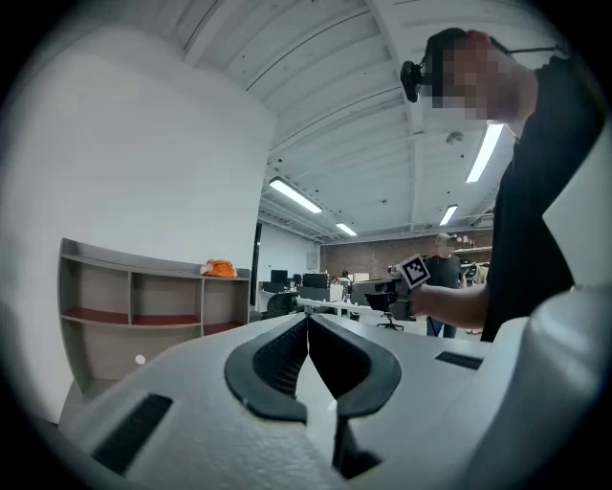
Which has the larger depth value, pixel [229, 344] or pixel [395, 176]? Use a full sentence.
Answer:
In this photo, of pixel [229, 344] and pixel [395, 176], the more distant one is pixel [395, 176].
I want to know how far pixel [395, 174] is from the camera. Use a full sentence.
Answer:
From where the picture was taken, pixel [395, 174] is about 2.09 m away.
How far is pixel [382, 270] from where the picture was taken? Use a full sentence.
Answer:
Relative to the camera, pixel [382, 270] sits at a depth of 4.19 m.
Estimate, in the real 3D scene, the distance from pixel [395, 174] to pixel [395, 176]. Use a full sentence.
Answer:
distance from pixel [395, 174] to pixel [395, 176] is roughly 0.05 m
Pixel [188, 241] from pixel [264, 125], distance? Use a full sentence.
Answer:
Taking depth into account, pixel [188, 241] and pixel [264, 125] are 1.21 m apart.
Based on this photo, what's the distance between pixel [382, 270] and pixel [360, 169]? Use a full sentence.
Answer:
Between pixel [382, 270] and pixel [360, 169], the distance is 3.31 m.
